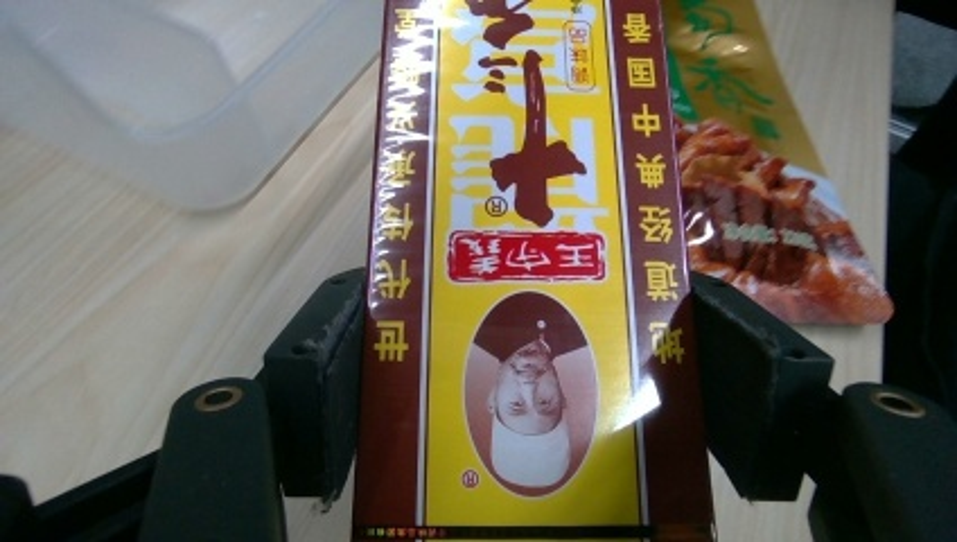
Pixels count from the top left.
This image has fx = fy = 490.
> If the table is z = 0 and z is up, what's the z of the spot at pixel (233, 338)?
0.0 in
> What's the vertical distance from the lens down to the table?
6.5 in
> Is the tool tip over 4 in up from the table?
no
